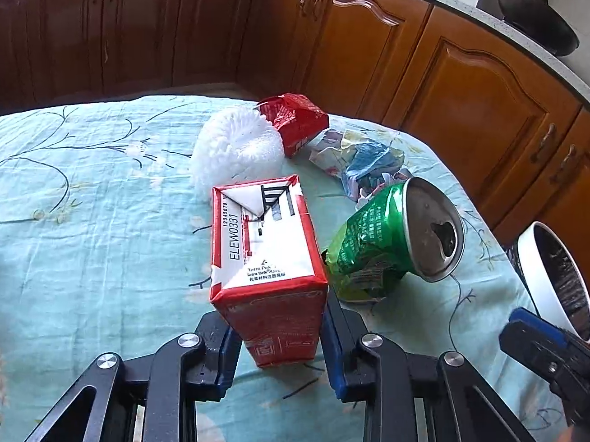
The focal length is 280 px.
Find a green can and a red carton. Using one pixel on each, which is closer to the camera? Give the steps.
Green can: at (408, 228), depth ≈ 10.8 cm
Red carton: at (268, 289), depth ≈ 7.0 cm
Comparison: 7.0 < 10.8
Closer: red carton
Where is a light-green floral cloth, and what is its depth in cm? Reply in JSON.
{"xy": [98, 263], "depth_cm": 14.0}
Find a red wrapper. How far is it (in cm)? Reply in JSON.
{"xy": [298, 120], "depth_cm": 23.1}
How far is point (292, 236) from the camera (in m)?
0.081
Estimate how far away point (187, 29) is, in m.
1.009
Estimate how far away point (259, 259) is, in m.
0.077
